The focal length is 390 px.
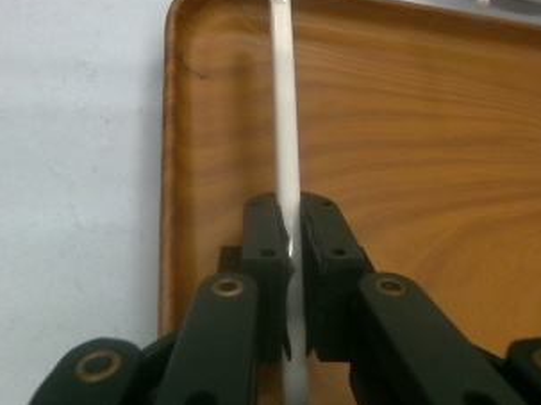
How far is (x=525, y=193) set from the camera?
0.508ft

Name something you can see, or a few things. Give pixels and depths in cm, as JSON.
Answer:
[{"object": "thin white chopstick", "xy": [282, 122], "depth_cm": 9.6}]

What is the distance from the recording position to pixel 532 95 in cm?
18.4

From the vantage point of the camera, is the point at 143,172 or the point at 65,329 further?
the point at 143,172

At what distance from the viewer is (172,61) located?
0.12 meters

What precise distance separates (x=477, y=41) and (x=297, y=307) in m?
0.17

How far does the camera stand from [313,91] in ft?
0.48

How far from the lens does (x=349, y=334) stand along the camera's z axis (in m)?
0.08

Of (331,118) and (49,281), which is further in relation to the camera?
(331,118)

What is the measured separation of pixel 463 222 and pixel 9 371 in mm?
143

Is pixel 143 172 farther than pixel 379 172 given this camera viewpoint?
No

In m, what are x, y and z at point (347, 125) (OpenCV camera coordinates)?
(0.028, -0.028, 0.144)

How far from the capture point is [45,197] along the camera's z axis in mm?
105

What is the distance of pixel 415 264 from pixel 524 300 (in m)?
0.04

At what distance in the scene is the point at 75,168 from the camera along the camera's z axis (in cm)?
11.1

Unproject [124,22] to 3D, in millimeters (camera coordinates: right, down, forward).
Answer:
(-54, -67, 140)

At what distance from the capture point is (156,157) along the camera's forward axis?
121 mm

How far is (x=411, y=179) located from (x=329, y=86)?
0.05 metres
